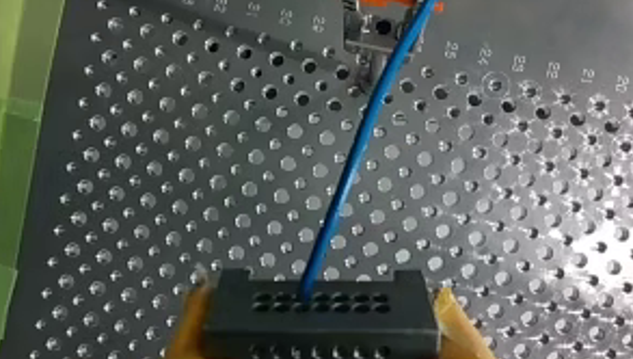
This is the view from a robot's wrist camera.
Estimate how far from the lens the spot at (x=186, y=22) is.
399 mm
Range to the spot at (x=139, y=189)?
400 mm
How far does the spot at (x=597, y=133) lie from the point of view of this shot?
385 mm
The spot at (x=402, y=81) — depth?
391 mm
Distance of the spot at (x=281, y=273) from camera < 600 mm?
yes
